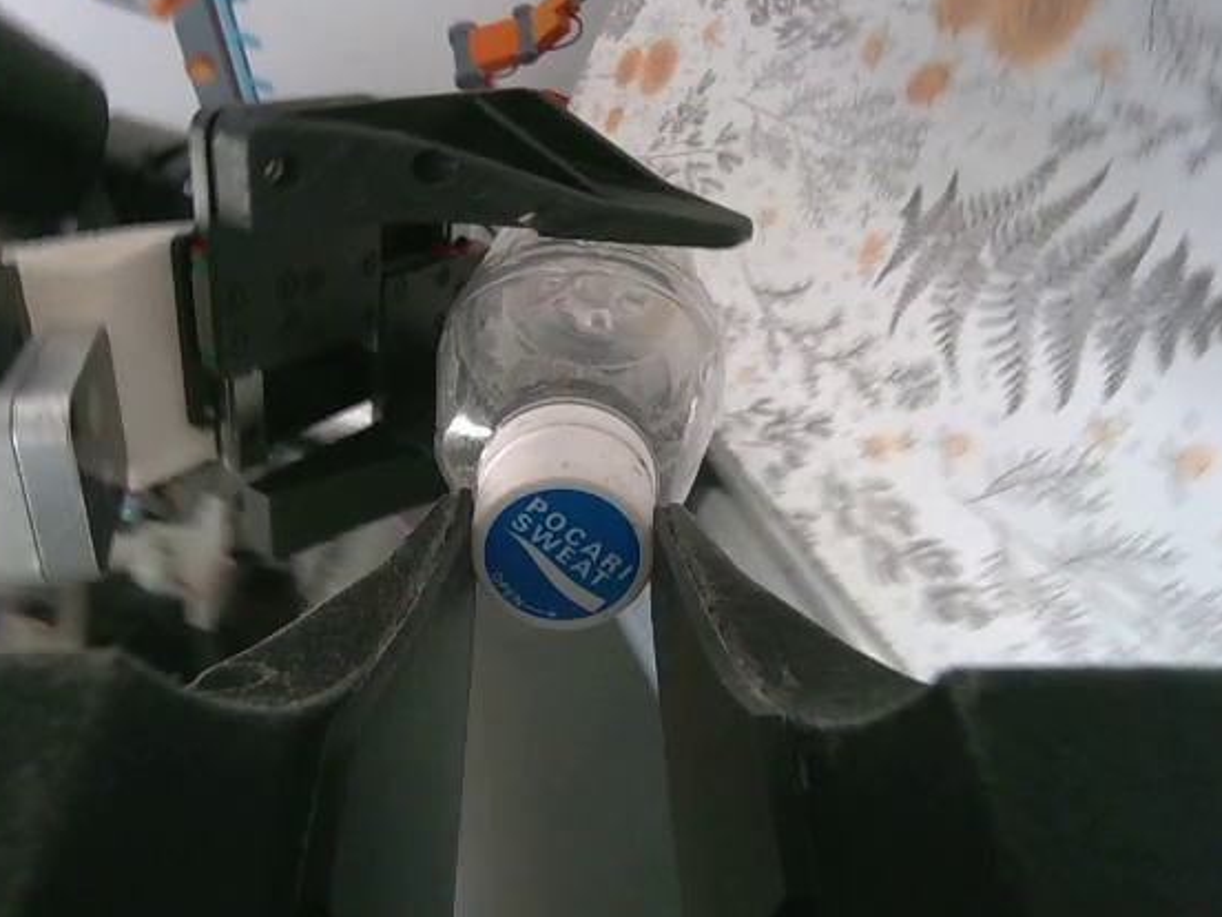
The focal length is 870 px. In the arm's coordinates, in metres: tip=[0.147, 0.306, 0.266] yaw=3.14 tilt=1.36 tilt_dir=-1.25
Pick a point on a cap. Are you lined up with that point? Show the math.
Cap: pixel (565, 483)
Where the gripper would land, going straight down: (1212, 600)
Gap right in the image ≈ 0.015 m, after correcting for the viewing angle (in raw pixels, the point is left of the landing spot)
Gap up in the image ≈ 0.001 m
Image right, in the arm's axes = (cos(yaw), sin(yaw)) = (cos(3.14), sin(3.14)) = (-1.000, 0.002)
Image up, in the arm's axes = (-sin(yaw), cos(yaw)) = (-0.002, -1.000)
Move = gap right × image right + gap up × image up = 0.015 × (-1.000, 0.002) + 0.001 × (-0.002, -1.000) = (-0.015, -0.001) m
Target = tip + move = (0.147, 0.306) + (-0.015, -0.001) = (0.132, 0.305) m
Length of the move = √((-0.015)² + (-0.001)²) = 0.015 m
Lined up (within 0.02 m)? 0.015 < 0.02, so yes
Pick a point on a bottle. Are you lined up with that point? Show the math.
Bottle: pixel (581, 371)
Where the gripper would land, going straight down: (1212, 600)
Gap right in the image ≈ -0.011 m
Gap up in the image ≈ 0.032 m
Image right, in the arm's axes = (cos(yaw), sin(yaw)) = (cos(3.14), sin(3.14)) = (-1.000, 0.002)
Image up, in the arm's axes = (-sin(yaw), cos(yaw)) = (-0.002, -1.000)
Move = gap right × image right + gap up × image up = -0.011 × (-1.000, 0.002) + 0.032 × (-0.002, -1.000) = (0.011, -0.032) m
Target = tip + move = (0.147, 0.306) + (0.011, -0.032) = (0.158, 0.274) m
Length of the move = √(0.011² + (-0.032)²) = 0.034 m
Lined up (within 0.02 m)? 0.034 ≥ 0.02, so no
